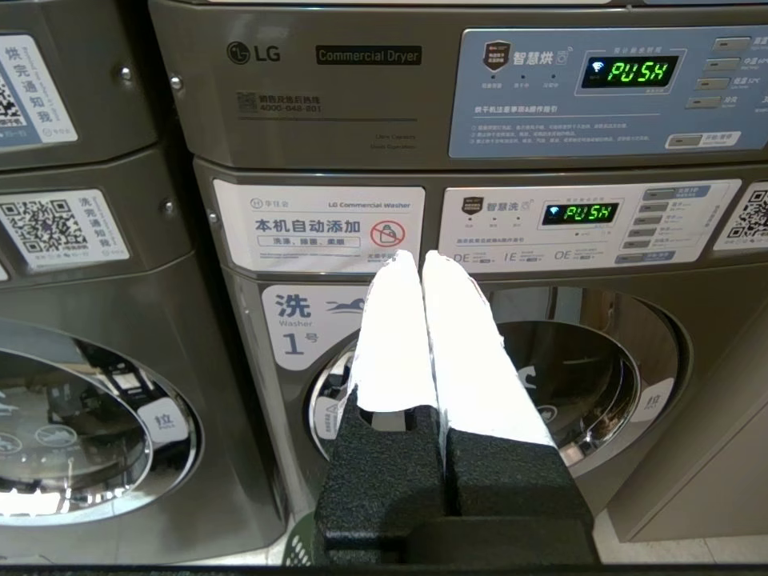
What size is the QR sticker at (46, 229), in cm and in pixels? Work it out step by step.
True span ≈ 9.8 cm
Edge pixels: (9, 233), (114, 222)
Span in pixels = √((114 − 9)² + (233 − 222)²) = 106 px
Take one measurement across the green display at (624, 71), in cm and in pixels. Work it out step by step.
True span ≈ 7.1 cm
Edge pixels: (584, 72), (672, 71)
Span in pixels = √((672 − 584)² + (72 − 71)²) = 88 px
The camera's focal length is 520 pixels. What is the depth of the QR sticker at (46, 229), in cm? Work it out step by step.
Depth = focal length × true span ÷ span in pixels = 520 × 9.8 ÷ 106 = 48.1 cm
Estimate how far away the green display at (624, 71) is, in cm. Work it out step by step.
Depth = focal length × true span ÷ span in pixels = 520 × 7.1 ÷ 88 = 42.0 cm
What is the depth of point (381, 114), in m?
0.415
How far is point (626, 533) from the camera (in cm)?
120.3
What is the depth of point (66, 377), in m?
0.678
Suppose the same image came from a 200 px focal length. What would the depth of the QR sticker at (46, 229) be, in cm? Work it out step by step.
Depth = focal length × true span ÷ span in pixels = 200 × 9.8 ÷ 106 = 18.5 cm
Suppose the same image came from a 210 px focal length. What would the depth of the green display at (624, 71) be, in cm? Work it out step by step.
Depth = focal length × true span ÷ span in pixels = 210 × 7.1 ÷ 88 = 16.9 cm
